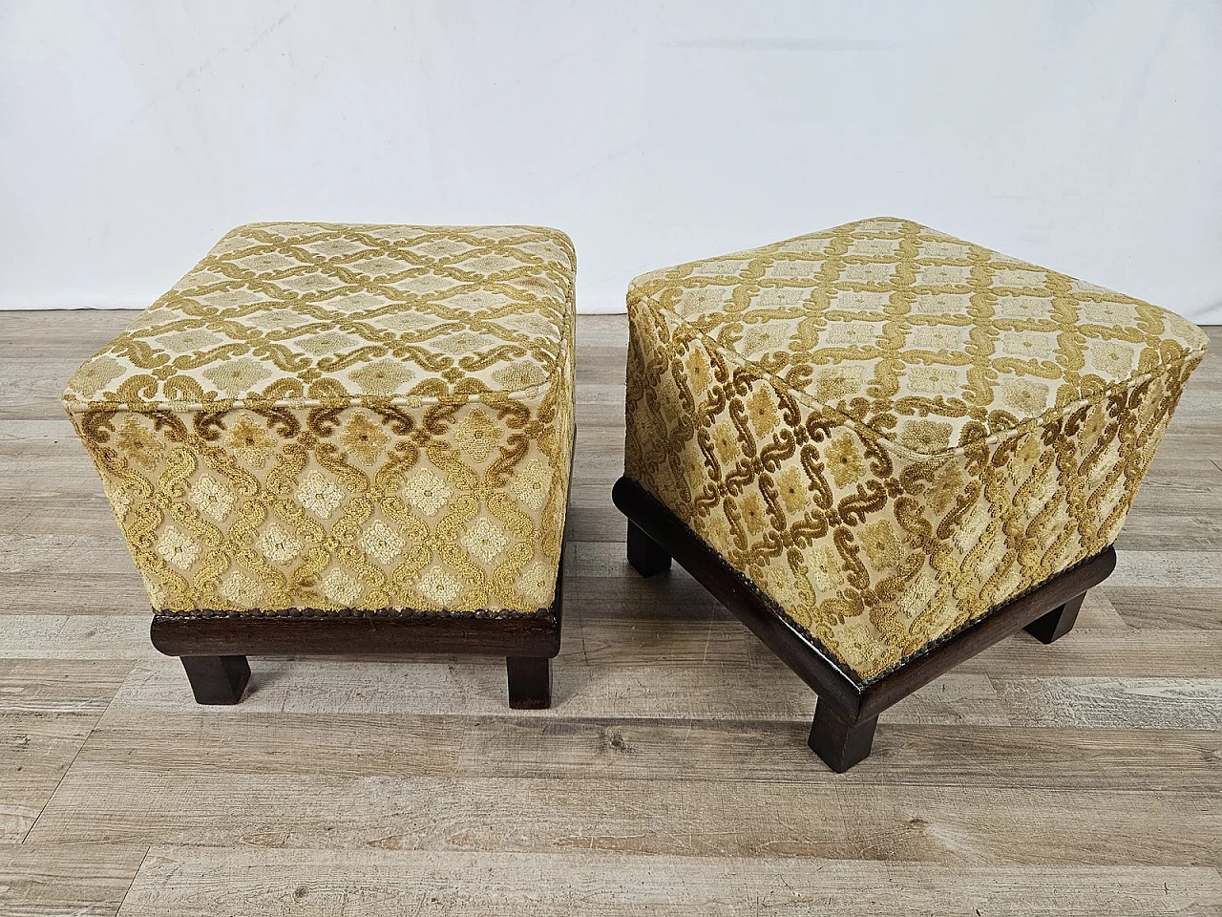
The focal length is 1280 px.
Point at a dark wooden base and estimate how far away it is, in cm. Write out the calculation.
Position in the image: (812, 658)
Opposite edges: (629, 563), (1065, 632)
Size in the image = sqrt((1065 - 629)^2 + (632 - 563)^2) = 441 px
Physical size: about 44.4 cm
Depth = focal length * physical size / size in the image = 1280 * 44.4 / 441 = 128.9 cm
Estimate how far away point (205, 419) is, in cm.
114.3
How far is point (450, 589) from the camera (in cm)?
125.1
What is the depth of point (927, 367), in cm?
115.0
